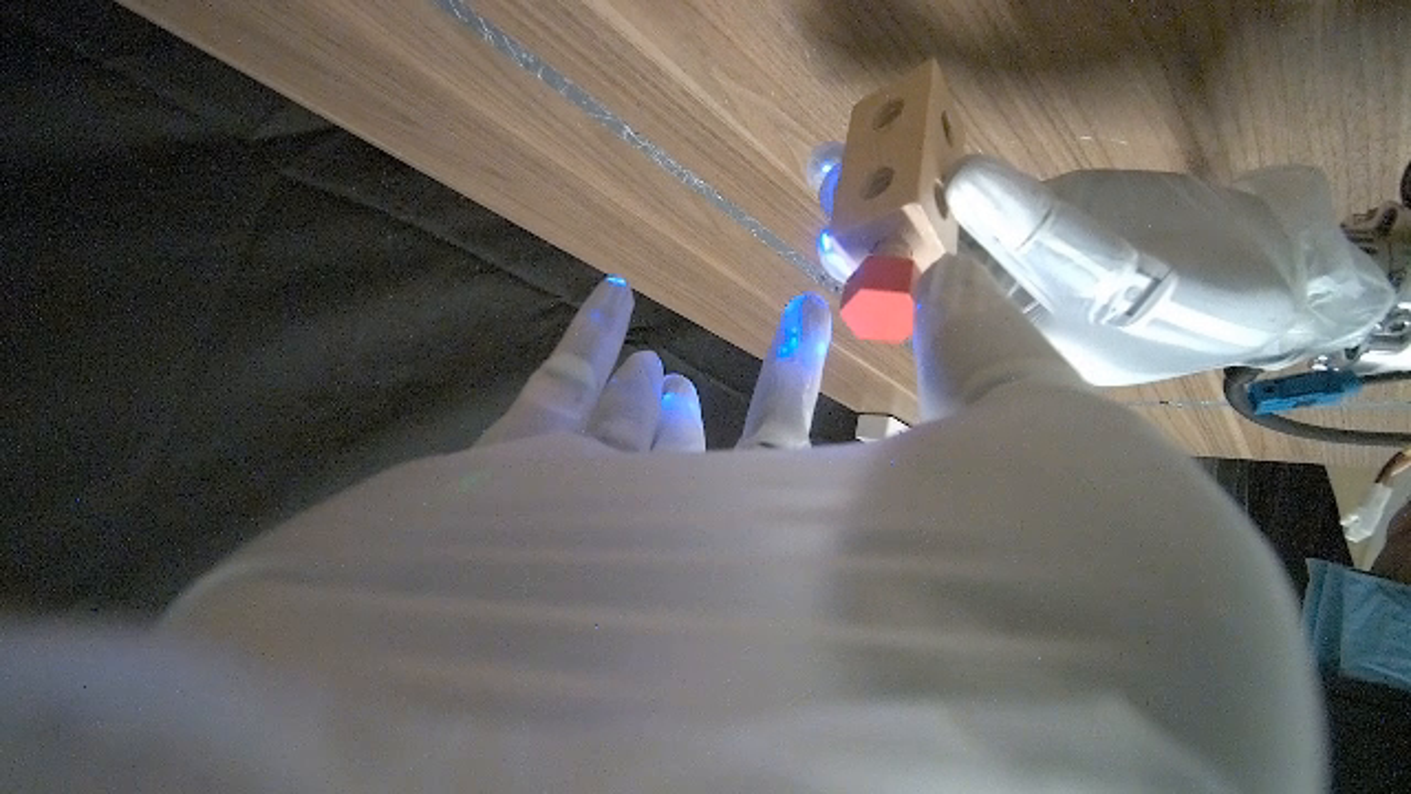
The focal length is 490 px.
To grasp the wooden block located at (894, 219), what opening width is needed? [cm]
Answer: 3.1
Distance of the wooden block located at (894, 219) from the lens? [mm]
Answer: 145
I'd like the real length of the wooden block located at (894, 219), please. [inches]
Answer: 2.2
